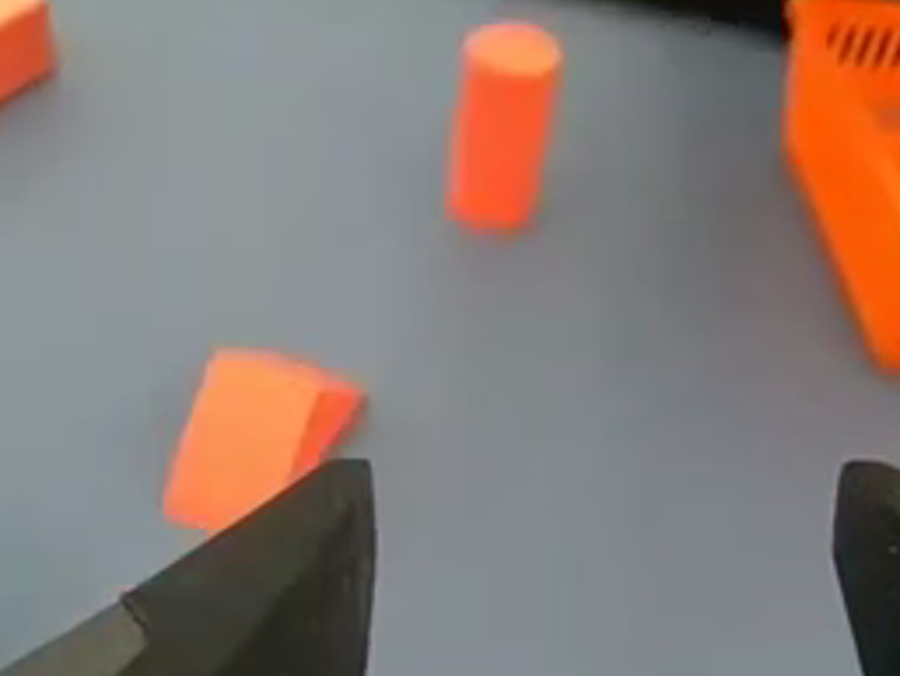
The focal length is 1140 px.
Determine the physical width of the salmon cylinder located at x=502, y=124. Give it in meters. 0.028 meters
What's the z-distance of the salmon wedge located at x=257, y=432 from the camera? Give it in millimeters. 281 millimeters
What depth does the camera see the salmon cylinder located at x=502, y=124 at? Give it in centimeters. 34.9 centimeters
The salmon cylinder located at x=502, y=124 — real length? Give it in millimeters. 67 millimeters
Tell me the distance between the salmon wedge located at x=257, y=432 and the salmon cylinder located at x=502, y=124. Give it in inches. 5.0 inches
